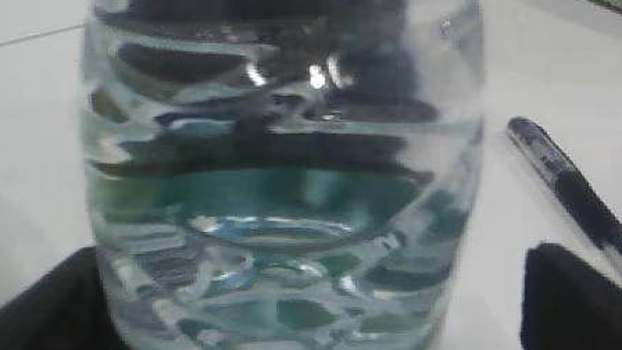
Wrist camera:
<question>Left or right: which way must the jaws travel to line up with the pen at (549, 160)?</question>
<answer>right</answer>
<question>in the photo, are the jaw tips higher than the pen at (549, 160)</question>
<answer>no</answer>
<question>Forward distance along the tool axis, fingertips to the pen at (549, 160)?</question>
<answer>13.8 centimeters</answer>
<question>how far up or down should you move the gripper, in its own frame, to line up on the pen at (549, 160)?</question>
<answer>3.8 centimeters down</answer>
